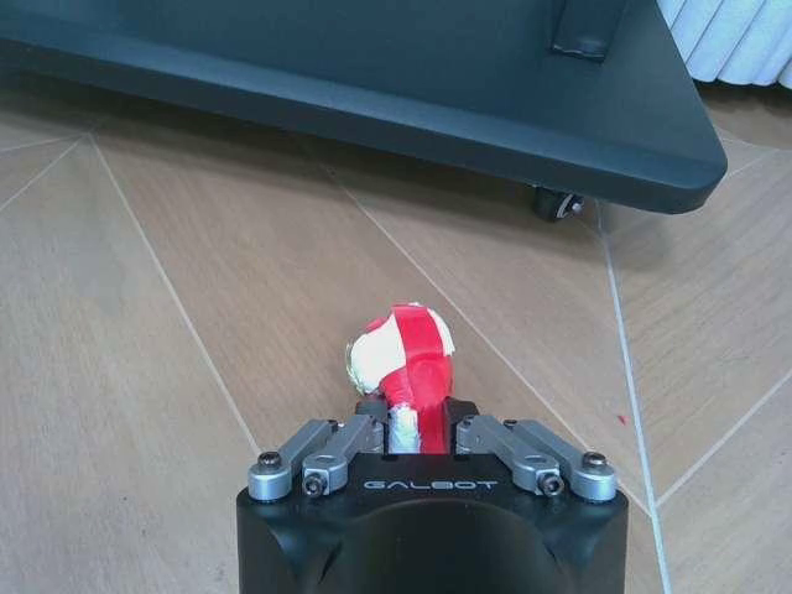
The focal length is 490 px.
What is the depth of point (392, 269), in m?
0.317
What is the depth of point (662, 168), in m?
0.273
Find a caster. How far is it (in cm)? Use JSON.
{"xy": [551, 204], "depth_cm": 34.8}
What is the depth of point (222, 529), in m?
0.208
